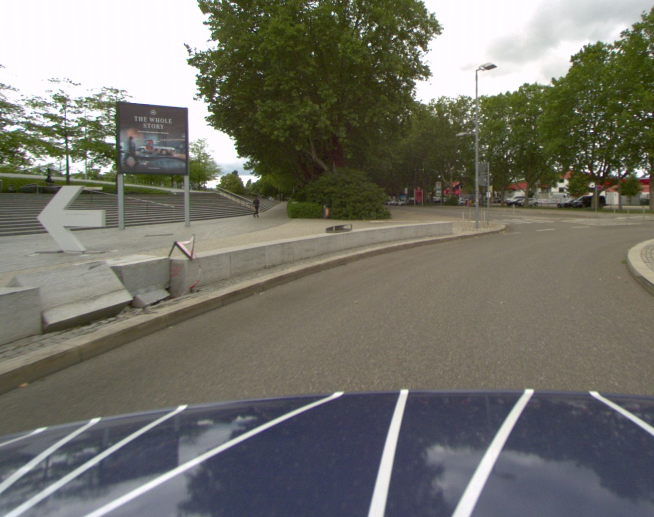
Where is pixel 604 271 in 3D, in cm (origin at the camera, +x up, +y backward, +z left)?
(-41, -800, -681)

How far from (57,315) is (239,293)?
2529mm

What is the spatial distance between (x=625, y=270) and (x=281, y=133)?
21.0m

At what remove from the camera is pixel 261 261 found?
832 centimetres

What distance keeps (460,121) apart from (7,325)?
213 feet

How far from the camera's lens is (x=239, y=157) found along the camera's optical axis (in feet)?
135

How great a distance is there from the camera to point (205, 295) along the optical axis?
23.1 feet

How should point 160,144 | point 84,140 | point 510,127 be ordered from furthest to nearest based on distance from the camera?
point 510,127, point 84,140, point 160,144

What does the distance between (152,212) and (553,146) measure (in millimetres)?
40164

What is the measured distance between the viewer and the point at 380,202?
2712 centimetres

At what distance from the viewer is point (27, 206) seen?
90.6 feet

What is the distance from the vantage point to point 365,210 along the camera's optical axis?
2674 cm

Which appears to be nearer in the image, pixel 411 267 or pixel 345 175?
pixel 411 267

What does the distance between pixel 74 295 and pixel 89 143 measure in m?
38.9

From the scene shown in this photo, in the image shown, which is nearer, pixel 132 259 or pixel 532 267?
pixel 532 267

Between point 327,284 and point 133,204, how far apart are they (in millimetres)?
29484

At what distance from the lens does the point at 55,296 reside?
5.33 metres

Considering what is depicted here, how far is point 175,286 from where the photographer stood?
6781mm

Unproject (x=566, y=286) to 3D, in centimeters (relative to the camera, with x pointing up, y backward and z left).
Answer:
(-62, -691, -494)

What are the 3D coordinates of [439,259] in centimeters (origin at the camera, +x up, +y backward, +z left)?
(-7, -1122, -359)

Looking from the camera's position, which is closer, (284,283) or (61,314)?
(61,314)

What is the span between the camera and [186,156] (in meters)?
21.1

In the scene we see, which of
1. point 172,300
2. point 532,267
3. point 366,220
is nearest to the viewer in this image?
point 172,300
